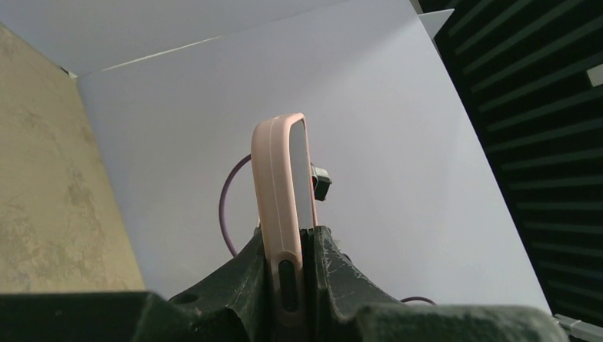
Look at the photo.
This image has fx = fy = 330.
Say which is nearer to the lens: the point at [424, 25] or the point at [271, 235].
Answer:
The point at [271, 235]
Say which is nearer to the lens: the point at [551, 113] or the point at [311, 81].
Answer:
The point at [311, 81]
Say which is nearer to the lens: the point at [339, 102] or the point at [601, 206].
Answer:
The point at [339, 102]
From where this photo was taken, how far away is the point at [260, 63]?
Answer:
About 859 mm
